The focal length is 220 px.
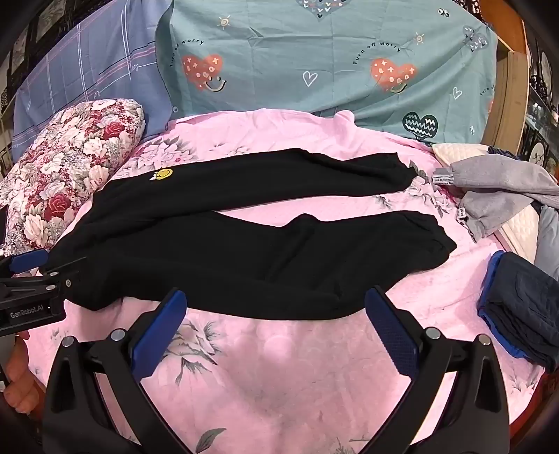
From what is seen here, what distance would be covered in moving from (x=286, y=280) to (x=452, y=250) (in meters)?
0.305

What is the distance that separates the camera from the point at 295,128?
0.565 m

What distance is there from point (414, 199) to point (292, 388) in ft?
1.397

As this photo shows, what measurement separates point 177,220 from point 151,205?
81 mm

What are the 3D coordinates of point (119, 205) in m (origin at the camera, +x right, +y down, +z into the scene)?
(-0.316, -0.046, 0.347)

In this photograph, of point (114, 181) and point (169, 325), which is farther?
point (114, 181)

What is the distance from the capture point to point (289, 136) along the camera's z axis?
21.21 inches

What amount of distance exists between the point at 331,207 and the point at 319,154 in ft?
0.484

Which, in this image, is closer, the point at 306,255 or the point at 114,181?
the point at 306,255

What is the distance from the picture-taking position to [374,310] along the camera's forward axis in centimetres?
9.8

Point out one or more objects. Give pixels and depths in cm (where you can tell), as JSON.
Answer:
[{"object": "teal heart-print cover", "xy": [314, 63], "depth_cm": 48.4}, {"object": "pants", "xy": [245, 258], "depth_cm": 28.6}, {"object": "grey garment", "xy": [500, 188]}, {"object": "blue plaid pillow", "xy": [87, 73]}, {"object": "folded navy garment", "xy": [521, 304]}]

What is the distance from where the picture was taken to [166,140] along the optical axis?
540 mm

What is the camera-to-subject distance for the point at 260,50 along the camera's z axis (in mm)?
466

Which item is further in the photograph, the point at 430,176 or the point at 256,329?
the point at 430,176

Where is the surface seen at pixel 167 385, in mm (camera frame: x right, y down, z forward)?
(-110, 159, 152)

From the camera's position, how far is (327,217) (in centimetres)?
35.6

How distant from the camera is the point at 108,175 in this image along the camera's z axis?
454 mm

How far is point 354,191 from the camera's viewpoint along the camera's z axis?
1.313 feet
